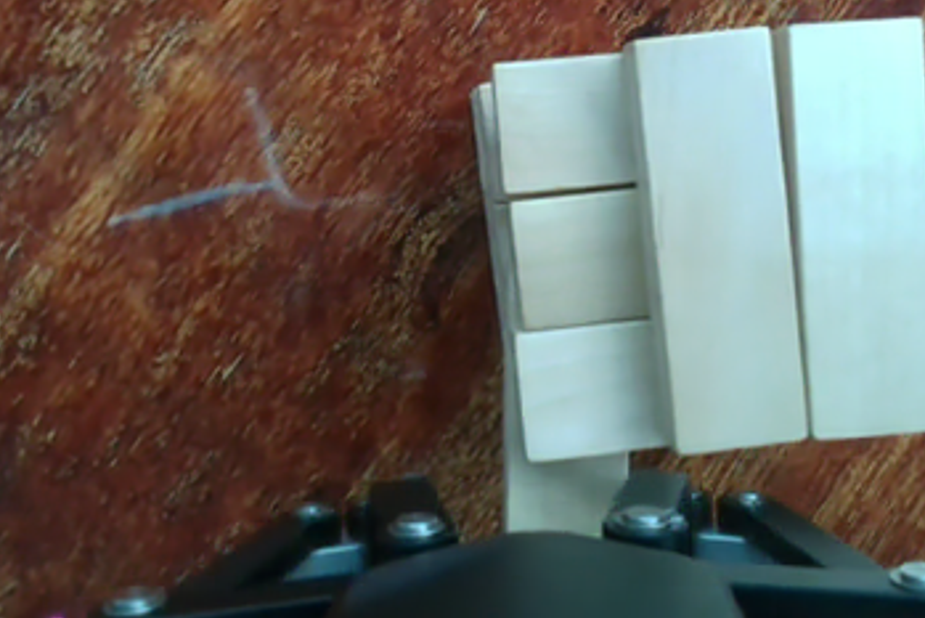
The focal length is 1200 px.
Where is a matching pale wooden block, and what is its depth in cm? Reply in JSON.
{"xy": [852, 64], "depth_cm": 21.7}
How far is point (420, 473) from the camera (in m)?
0.314
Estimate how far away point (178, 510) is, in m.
0.308
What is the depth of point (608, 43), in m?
0.319
